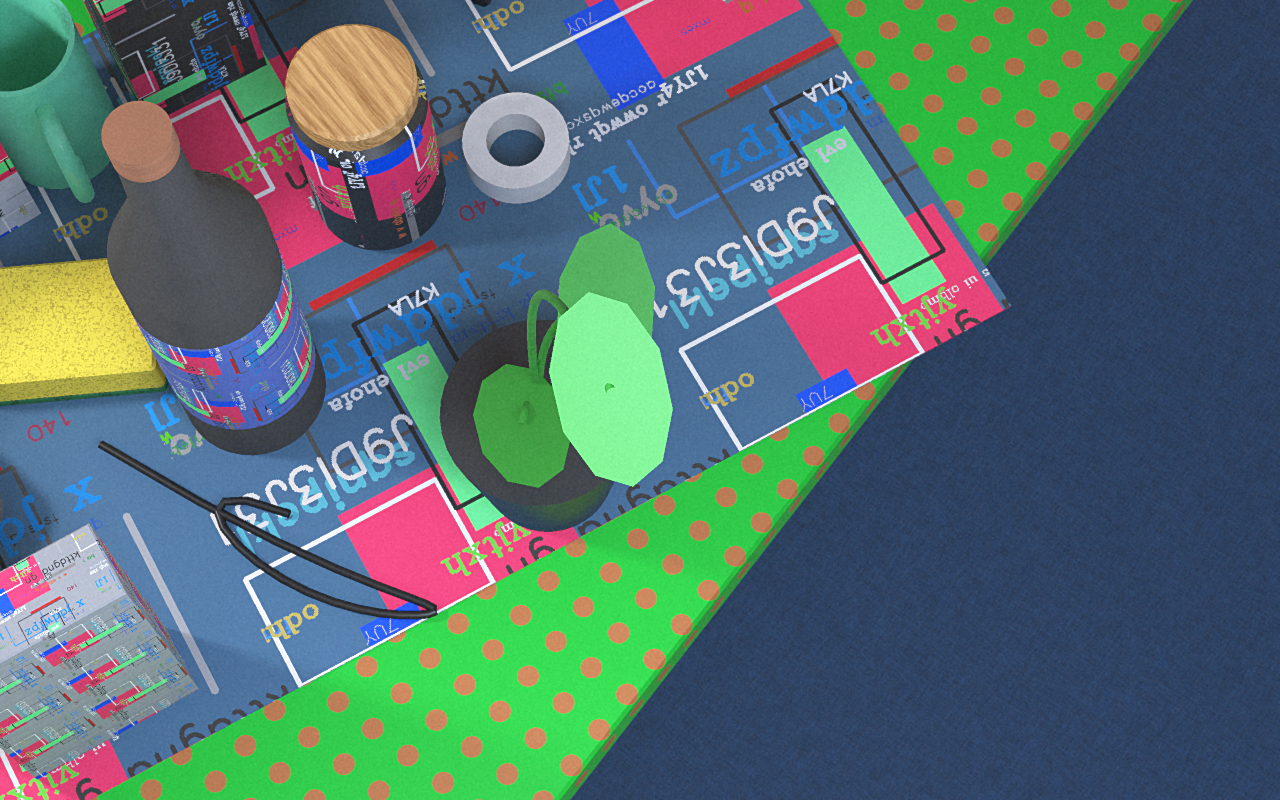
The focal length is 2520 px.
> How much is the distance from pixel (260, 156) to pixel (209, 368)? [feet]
0.7 ft
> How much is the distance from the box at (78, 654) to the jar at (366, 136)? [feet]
1.0 ft
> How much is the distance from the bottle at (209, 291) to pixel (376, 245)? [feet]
0.7 ft
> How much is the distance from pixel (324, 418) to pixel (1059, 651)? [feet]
3.2 ft
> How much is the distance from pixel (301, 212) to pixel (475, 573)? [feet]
0.8 ft
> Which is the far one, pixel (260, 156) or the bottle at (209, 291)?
Pixel (260, 156)
